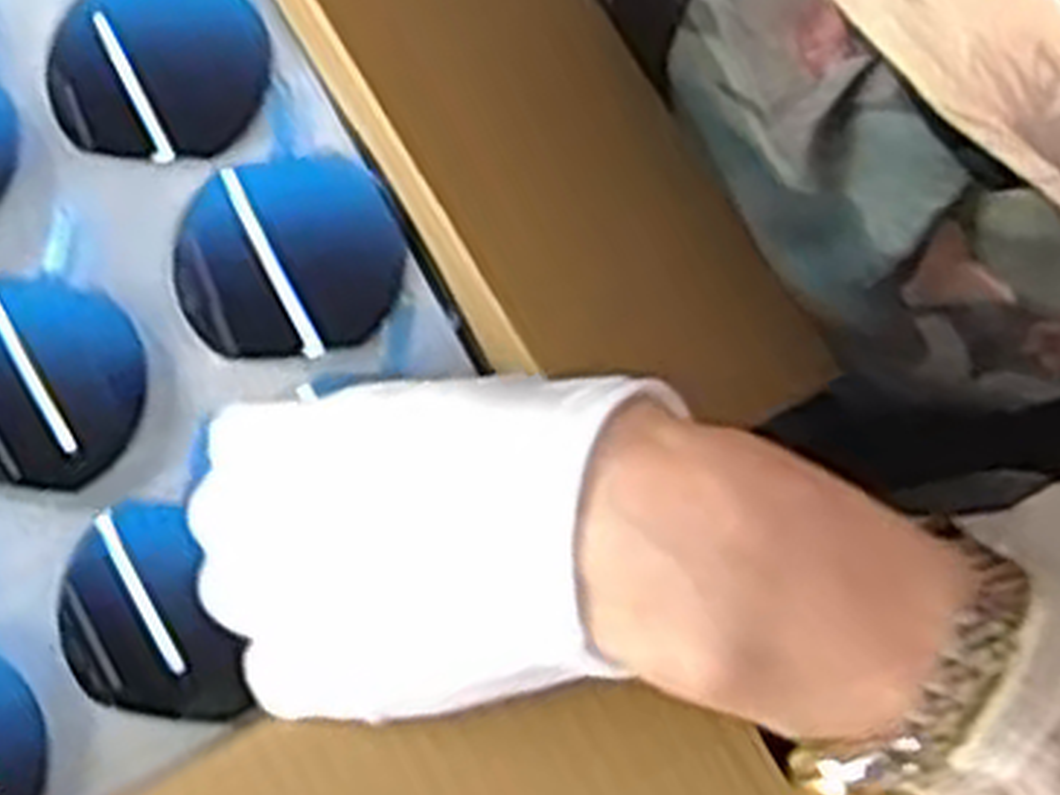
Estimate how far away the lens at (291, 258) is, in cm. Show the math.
Edge pixels: (172, 255), (412, 255)
Physical size: about 6.6 cm
Size in the image = 412 - 172 = 240 px
Focal length: about 1640 px
Distance = focal length * physical size / size in the image = 1640 * 6.6 / 240 = 45.1 cm
